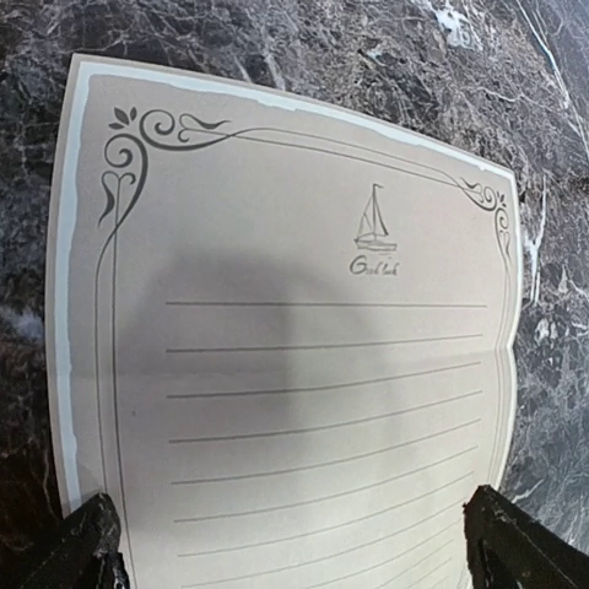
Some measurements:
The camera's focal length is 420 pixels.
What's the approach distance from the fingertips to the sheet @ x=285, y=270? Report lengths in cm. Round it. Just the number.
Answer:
5
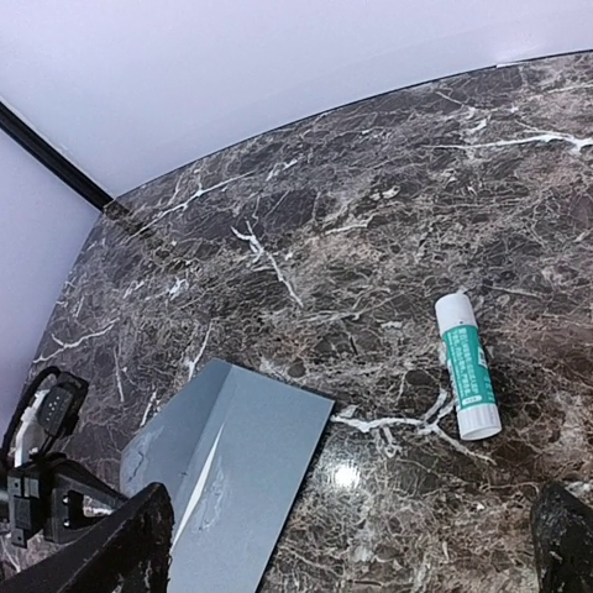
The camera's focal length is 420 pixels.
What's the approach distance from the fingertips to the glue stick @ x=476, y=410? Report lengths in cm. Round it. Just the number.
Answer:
11
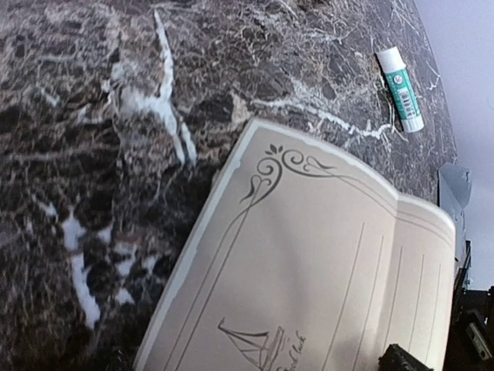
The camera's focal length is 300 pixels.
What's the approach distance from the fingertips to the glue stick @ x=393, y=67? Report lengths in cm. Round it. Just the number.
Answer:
22
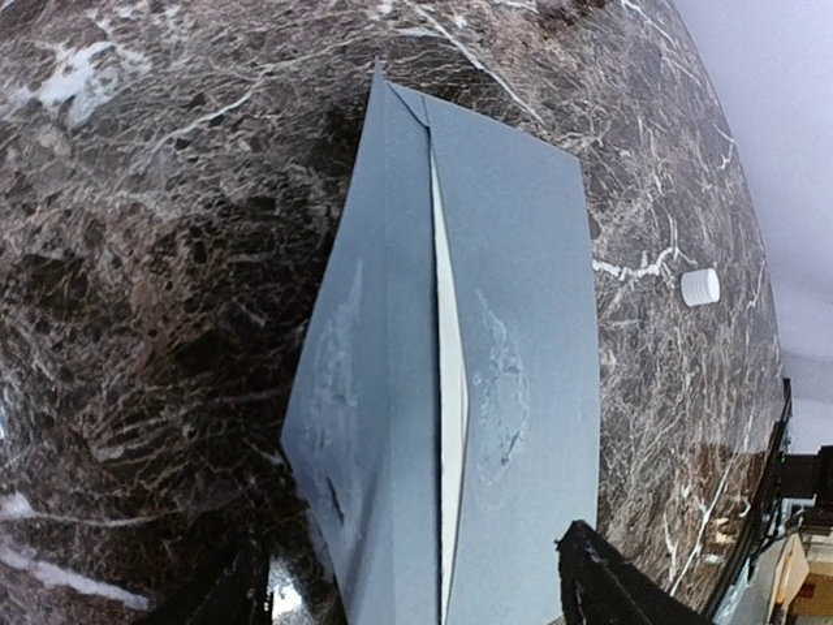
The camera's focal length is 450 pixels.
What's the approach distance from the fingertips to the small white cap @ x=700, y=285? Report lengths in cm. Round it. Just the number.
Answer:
18
